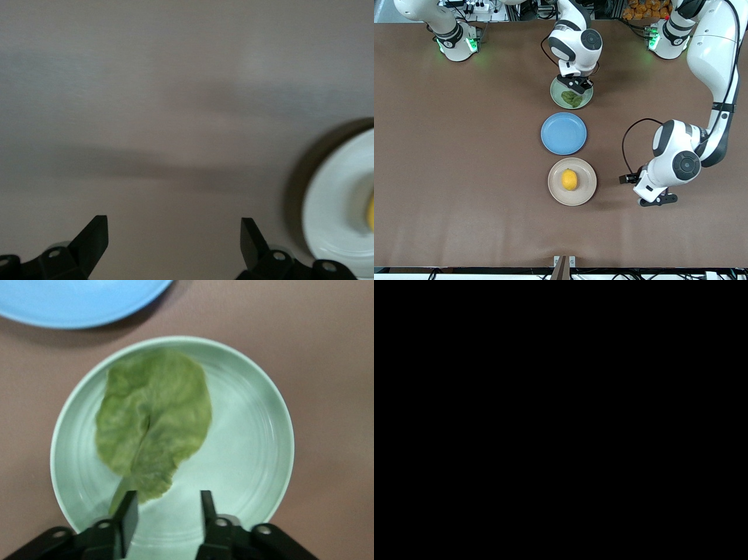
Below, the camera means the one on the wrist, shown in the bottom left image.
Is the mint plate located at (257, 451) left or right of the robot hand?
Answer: right
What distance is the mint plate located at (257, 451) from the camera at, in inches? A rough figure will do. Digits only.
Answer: 9
